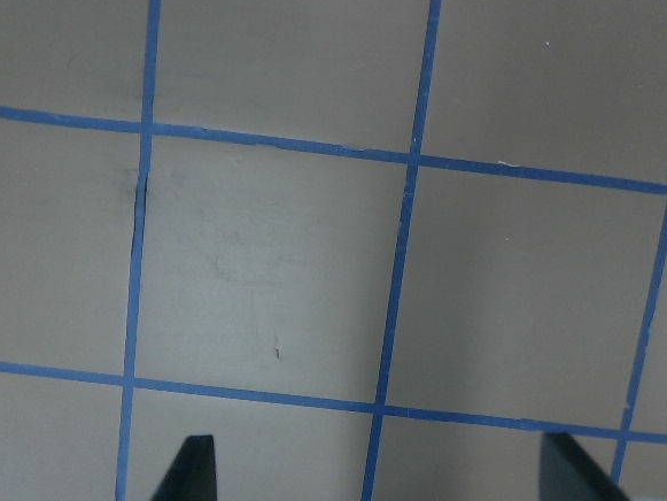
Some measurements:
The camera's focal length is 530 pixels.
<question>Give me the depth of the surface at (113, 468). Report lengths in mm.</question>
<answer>517 millimetres</answer>
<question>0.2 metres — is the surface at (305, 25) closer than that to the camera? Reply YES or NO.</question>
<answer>NO</answer>
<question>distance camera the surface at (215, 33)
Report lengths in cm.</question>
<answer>46.4 centimetres</answer>
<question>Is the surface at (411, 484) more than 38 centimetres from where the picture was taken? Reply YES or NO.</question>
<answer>YES</answer>
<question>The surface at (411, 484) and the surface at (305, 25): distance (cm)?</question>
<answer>44.2 centimetres</answer>
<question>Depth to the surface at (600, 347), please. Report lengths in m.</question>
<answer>0.505 metres</answer>
